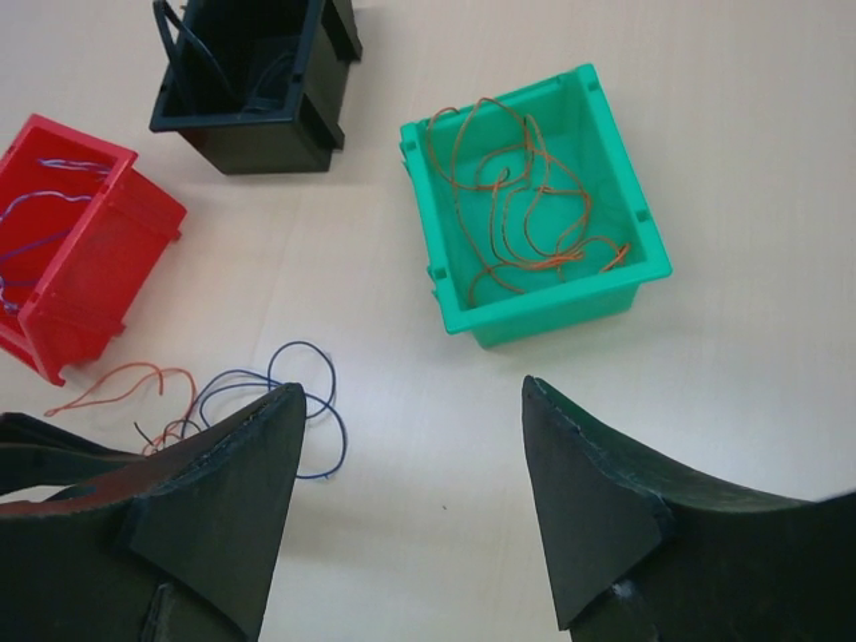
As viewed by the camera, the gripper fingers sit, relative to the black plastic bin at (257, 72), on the right.
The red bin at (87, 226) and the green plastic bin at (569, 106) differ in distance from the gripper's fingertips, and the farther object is the red bin.
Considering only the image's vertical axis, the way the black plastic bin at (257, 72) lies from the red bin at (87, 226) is up.
